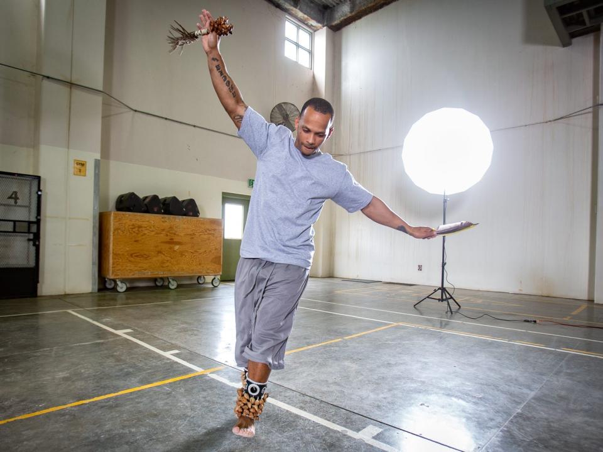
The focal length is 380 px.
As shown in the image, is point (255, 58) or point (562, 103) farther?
point (255, 58)

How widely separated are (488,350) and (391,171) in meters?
7.02

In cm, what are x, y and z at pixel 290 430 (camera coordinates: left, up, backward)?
(5, -100, -188)

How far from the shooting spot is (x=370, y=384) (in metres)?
2.54

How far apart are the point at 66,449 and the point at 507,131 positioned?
8.92 metres

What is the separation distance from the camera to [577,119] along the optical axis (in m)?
7.29

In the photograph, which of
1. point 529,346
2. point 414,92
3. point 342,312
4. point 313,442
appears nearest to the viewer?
point 313,442

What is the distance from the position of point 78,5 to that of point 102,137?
7.12 feet

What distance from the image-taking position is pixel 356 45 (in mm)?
11148

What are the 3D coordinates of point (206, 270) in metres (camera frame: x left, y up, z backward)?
(1.93, -0.90, -7.82)

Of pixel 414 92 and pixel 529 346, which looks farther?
pixel 414 92

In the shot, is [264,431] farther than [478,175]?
No

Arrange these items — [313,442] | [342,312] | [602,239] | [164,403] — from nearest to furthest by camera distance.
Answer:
[313,442], [164,403], [342,312], [602,239]

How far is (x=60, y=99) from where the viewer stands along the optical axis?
20.5 feet

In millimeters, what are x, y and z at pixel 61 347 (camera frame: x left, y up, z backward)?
(1998, -1011, -3195)

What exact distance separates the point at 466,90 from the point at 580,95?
7.33 feet

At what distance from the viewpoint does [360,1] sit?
10680 millimetres

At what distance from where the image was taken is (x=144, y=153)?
7.70m

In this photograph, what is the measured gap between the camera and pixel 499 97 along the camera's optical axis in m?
8.28

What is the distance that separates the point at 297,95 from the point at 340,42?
2.33 metres

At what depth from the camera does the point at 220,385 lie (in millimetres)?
2438

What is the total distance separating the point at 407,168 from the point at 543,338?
2871 mm

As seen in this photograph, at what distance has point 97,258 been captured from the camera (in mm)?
6609
